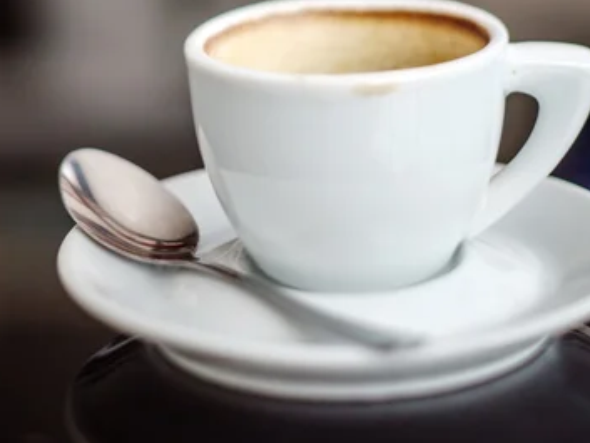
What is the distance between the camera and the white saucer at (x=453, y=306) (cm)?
40.9 cm

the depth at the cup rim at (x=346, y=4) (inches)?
18.3 in

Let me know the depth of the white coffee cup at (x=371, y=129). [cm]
40.0 cm

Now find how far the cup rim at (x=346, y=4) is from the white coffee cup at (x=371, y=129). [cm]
7.0 cm

